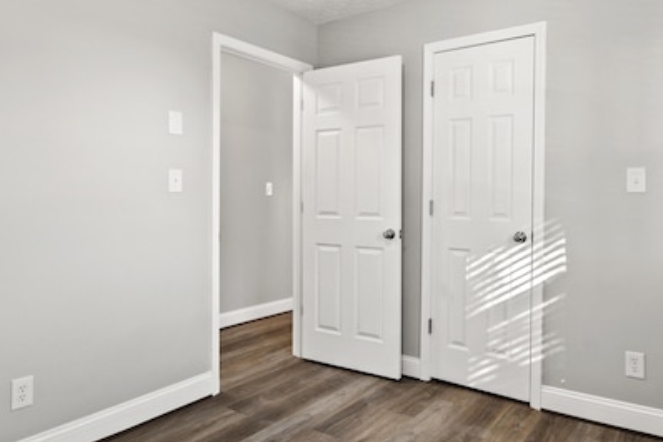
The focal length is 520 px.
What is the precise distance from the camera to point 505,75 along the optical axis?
9.58ft

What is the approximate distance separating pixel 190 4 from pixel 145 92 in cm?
61

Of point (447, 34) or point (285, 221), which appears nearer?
point (447, 34)

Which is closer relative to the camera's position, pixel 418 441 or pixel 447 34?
pixel 418 441

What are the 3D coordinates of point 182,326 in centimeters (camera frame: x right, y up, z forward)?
(-83, -58, 295)

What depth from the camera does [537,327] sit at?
2.85m

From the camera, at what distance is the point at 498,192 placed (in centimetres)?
298

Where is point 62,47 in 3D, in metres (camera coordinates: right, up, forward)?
(-1.21, 0.78, 2.35)

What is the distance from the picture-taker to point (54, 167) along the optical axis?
234 cm

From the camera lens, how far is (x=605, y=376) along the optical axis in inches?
105

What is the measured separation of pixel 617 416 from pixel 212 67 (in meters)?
2.87

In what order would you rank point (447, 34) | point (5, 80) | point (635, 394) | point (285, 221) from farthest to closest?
1. point (285, 221)
2. point (447, 34)
3. point (635, 394)
4. point (5, 80)

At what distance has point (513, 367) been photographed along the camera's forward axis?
2954mm

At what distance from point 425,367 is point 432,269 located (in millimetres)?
625

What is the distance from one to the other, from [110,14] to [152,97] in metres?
0.43

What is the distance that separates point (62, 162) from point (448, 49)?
7.31 feet

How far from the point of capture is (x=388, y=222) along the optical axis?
3.34 meters

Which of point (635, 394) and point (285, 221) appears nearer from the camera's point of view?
point (635, 394)

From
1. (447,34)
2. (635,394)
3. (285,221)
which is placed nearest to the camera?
(635,394)

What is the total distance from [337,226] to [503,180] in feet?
3.83

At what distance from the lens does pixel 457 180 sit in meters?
3.15

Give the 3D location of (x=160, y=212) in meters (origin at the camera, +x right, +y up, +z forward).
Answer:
(-0.91, 0.05, 2.79)

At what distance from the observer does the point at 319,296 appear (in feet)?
12.1
